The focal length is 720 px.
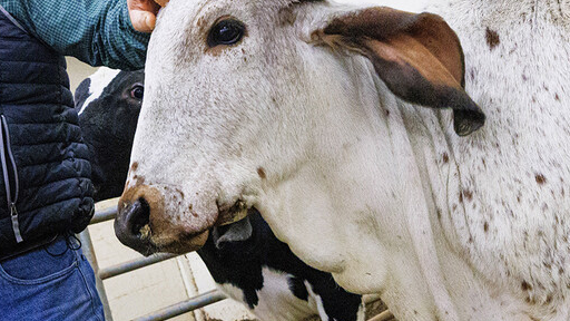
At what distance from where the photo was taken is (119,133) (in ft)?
10.6

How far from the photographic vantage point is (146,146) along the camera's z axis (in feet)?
4.54

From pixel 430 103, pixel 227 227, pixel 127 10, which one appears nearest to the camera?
pixel 430 103

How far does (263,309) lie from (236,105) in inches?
57.7

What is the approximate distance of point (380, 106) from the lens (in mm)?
1528

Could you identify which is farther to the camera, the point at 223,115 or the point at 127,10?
the point at 127,10

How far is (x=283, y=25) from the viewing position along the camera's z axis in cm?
148

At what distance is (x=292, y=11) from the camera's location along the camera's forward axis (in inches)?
58.7

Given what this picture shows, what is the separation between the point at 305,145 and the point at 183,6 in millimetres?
381

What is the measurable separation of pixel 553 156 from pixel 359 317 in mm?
1400

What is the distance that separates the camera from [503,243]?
52.2 inches

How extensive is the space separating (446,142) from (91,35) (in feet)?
2.88

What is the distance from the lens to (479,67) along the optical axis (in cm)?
142

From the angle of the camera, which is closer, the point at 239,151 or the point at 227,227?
the point at 239,151

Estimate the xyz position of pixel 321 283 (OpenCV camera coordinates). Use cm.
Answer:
(13, 42, 251)

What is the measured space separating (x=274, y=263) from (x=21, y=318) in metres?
1.08

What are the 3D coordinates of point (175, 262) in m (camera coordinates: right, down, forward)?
(-1.26, 1.17, 8.50)

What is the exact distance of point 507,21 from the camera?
4.75 ft

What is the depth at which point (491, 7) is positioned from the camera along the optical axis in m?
1.49

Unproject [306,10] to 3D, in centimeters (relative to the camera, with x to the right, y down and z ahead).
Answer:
(5, -31, 149)

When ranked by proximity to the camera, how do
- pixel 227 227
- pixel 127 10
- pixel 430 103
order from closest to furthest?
pixel 430 103
pixel 127 10
pixel 227 227

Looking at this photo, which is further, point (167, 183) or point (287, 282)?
point (287, 282)

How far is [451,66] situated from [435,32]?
0.07 m
